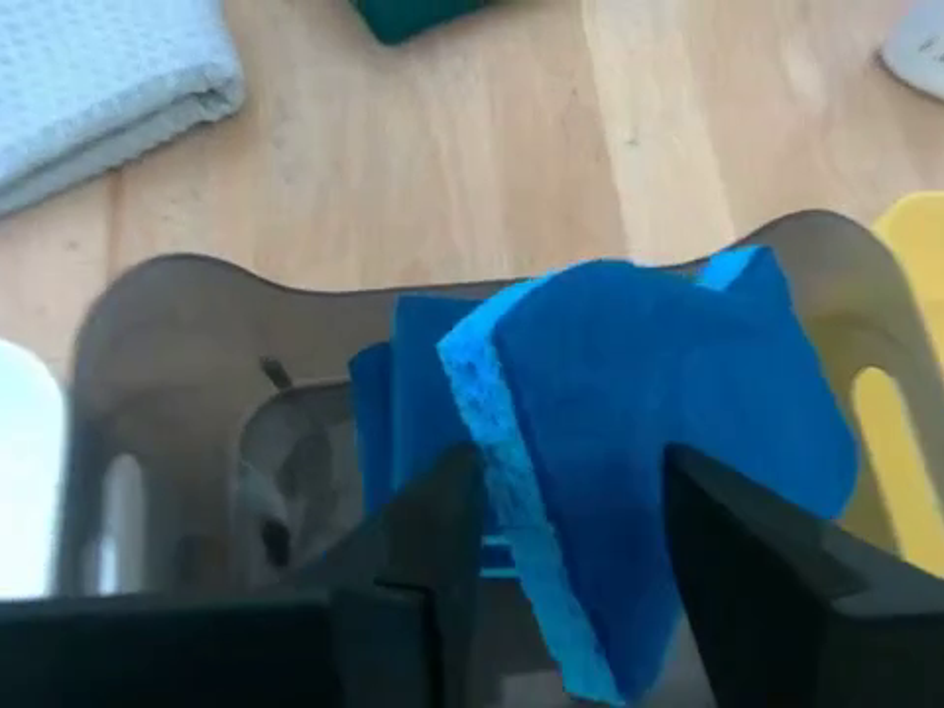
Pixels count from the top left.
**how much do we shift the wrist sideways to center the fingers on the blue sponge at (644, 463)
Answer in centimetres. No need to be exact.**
right by 1

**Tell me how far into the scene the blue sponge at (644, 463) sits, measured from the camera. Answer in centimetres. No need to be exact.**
11

